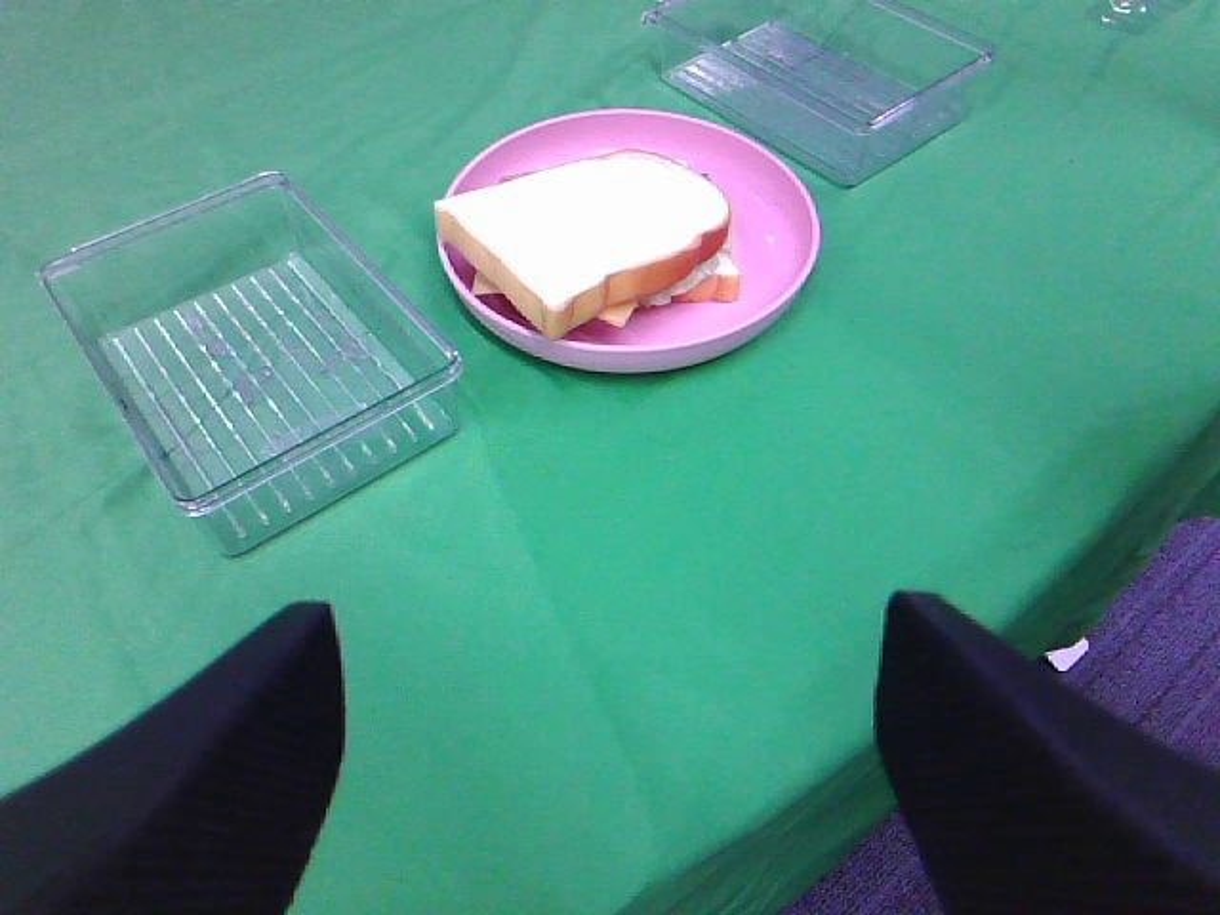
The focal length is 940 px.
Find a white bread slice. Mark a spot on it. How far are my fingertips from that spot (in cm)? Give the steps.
Where the fingertips would meet: at (605, 663), depth ≈ 12.1 cm
White bread slice: at (586, 237), depth ≈ 48.7 cm
Ahead = object depth - fingertip depth = 48.7 - 12.1 = 36.6 cm
Right of the fingertips ≈ -1.0 cm
Down from the fingertips ≈ -12.4 cm
Straight-line distance = √(ahead² + right² + down²) = √(36.6² + (-1.0)² + (-12.4)²) = 38.7 cm
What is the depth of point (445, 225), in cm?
49.9
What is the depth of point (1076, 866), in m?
0.076
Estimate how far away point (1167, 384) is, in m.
0.485
